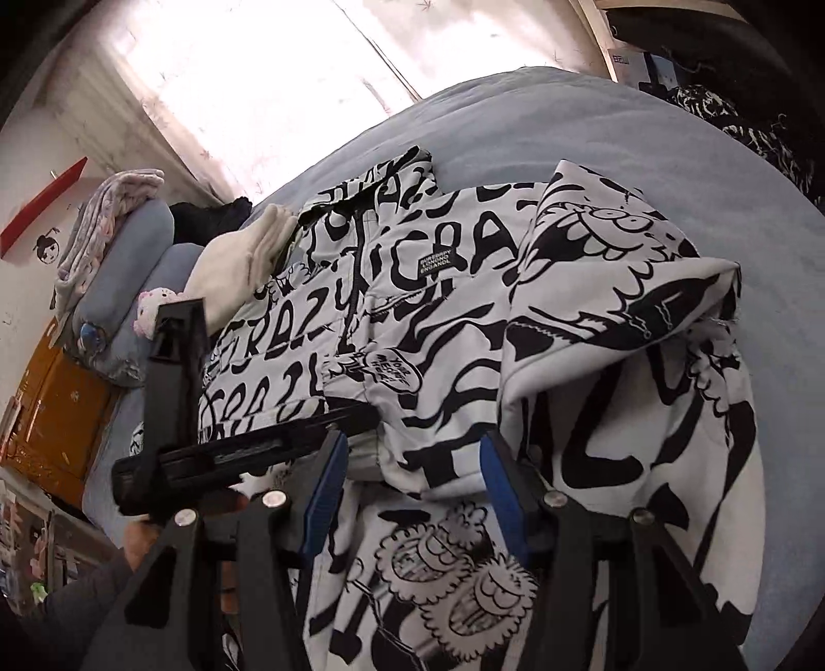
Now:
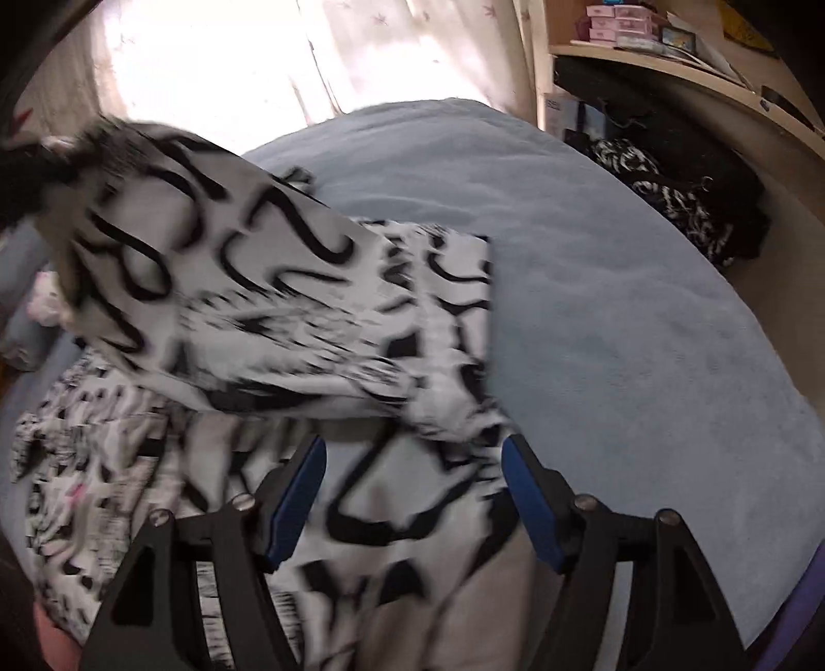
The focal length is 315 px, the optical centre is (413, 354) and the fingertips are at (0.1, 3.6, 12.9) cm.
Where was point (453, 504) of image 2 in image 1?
[696, 424]
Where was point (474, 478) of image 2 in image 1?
[705, 399]
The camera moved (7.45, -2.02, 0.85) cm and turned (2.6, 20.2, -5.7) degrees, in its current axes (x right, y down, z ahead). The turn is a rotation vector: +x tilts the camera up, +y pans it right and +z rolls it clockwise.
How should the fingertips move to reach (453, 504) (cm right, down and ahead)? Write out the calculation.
Match in image 1: (696, 424)
Lens distortion: too large to triangulate
Depth by eye ≈ 14.3 cm
Right of the camera ≈ 2.0 cm
Down from the camera ≈ 7.4 cm
Offset = (right, down, depth) - fingertips = (2.0, 7.4, 14.3) - (0.1, 3.6, 12.9) = (1.9, 3.8, 1.4) cm
Between the fingers? no
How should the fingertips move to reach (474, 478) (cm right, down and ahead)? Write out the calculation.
Match in image 1: (705, 399)
Lens distortion: too large to triangulate
Depth by eye ≈ 15.4 cm
Right of the camera ≈ 3.2 cm
Down from the camera ≈ 6.5 cm
Offset = (right, down, depth) - fingertips = (3.2, 6.5, 15.4) - (0.1, 3.6, 12.9) = (3.1, 2.9, 2.5) cm
Between the fingers? no
